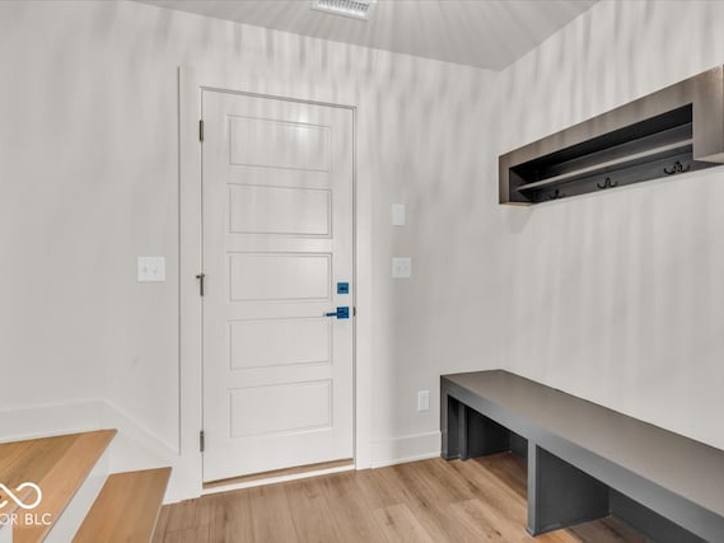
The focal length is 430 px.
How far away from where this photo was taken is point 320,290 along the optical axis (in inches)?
100

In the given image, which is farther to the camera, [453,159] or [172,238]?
[453,159]

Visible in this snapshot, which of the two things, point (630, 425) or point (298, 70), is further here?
point (298, 70)

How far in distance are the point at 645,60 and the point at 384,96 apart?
1.34 m

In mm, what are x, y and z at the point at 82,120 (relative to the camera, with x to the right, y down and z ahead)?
(-1362, -736, 2095)

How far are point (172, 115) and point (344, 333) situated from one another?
152 cm

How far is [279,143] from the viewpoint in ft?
8.04

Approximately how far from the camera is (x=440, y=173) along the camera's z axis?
279cm

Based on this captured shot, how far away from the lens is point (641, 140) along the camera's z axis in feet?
6.72

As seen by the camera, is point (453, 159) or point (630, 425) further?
point (453, 159)

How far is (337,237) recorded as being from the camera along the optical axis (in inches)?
101

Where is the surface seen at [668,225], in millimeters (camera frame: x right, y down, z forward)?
(1317, -197, 1871)

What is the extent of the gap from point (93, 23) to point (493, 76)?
7.73 ft

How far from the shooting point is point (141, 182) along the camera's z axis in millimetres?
2185

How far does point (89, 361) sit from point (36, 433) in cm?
38

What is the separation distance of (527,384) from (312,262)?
1.47 m

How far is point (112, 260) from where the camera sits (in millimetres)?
2143

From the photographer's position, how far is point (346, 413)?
8.52ft

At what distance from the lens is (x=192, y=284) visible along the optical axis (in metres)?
2.26

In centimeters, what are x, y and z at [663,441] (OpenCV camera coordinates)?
(123, 70, 178)

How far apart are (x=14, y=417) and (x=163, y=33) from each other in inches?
78.6
